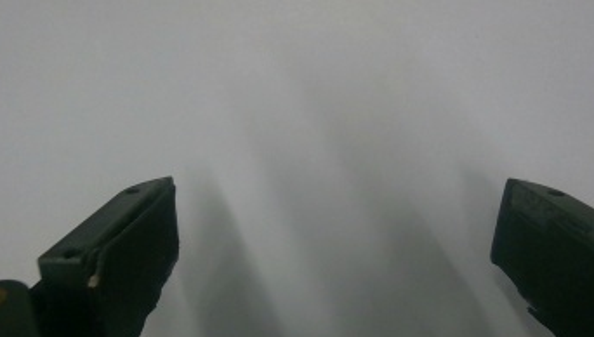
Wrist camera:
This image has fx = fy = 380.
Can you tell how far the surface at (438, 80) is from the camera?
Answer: 0.141 metres
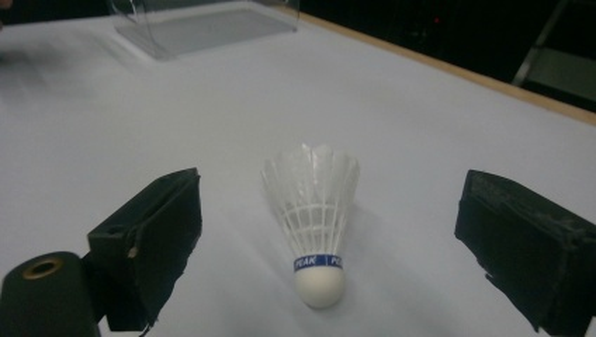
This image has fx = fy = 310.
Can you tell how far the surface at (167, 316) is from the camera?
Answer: 0.153 metres
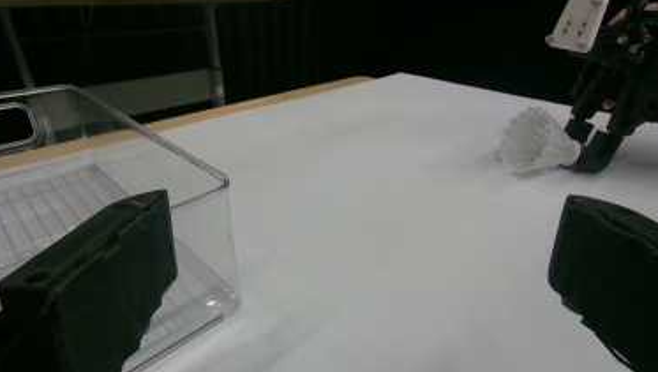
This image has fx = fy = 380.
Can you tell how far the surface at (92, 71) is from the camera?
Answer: 1.759 metres
